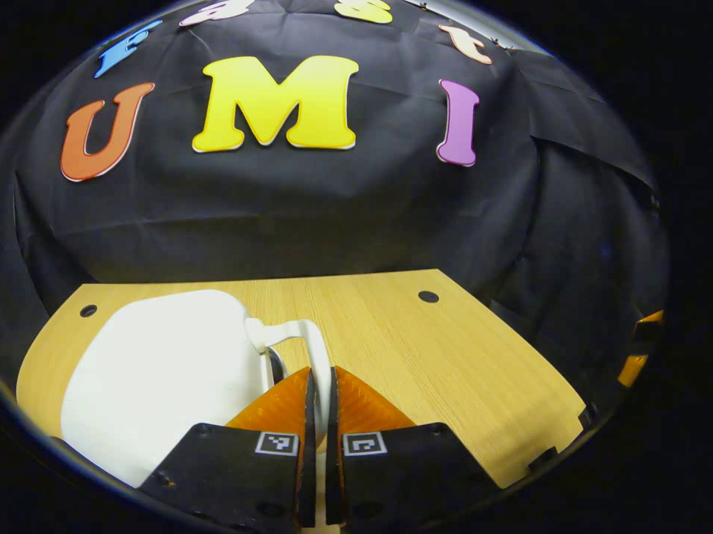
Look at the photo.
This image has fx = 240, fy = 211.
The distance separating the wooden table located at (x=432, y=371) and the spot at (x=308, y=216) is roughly 40.5 cm.
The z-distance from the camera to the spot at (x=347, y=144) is 42.0 cm.
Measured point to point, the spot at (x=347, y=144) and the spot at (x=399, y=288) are 38.4 cm apart.
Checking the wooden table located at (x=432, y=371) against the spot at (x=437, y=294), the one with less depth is the wooden table located at (x=432, y=371).
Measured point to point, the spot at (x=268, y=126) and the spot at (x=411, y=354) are 54.1 cm apart.
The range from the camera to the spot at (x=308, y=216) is 46.7 cm.
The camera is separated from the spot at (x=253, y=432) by 5.6 cm.
